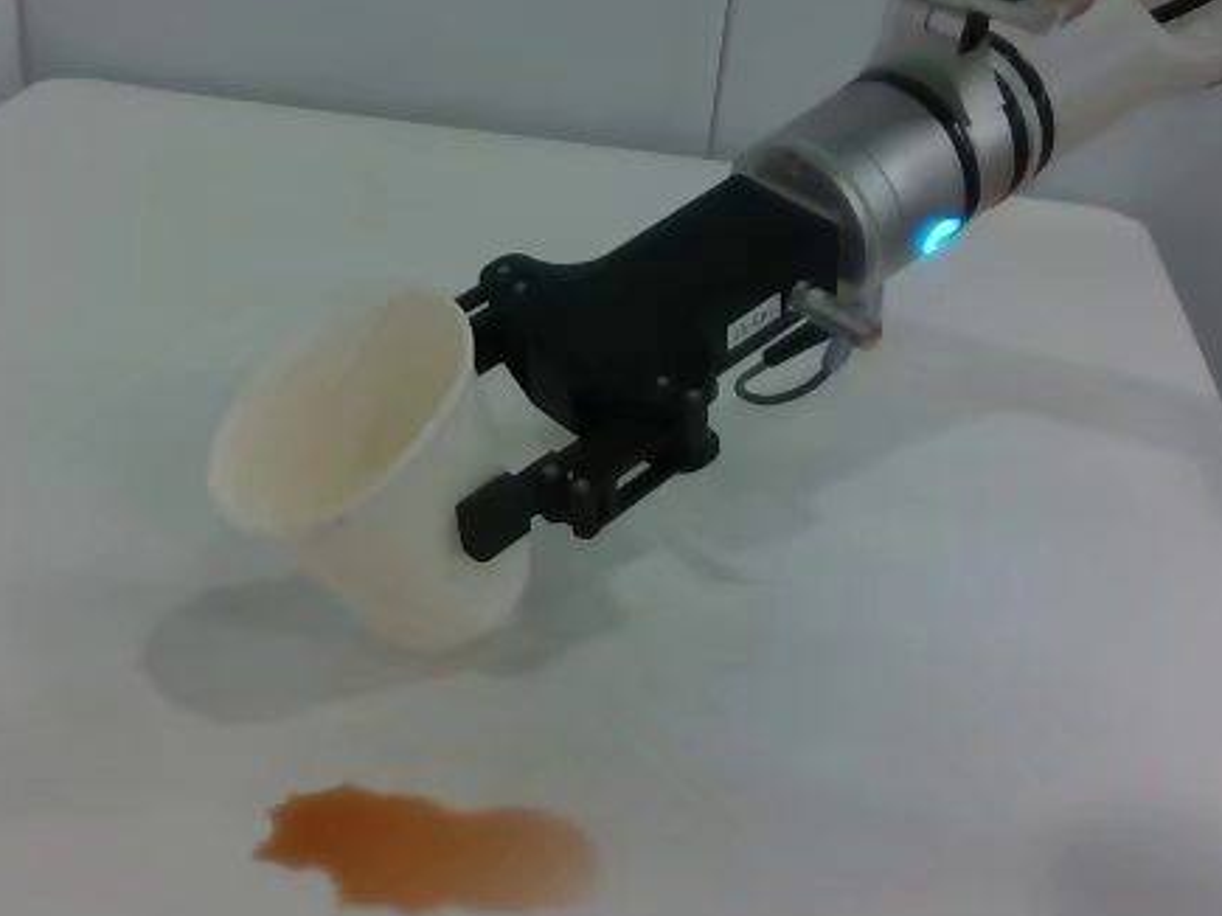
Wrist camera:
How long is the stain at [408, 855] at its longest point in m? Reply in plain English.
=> I'd say 0.079 metres.
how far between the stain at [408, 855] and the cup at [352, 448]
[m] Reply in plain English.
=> roughly 0.110 metres
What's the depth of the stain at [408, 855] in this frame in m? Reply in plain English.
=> It's 0.415 metres away.
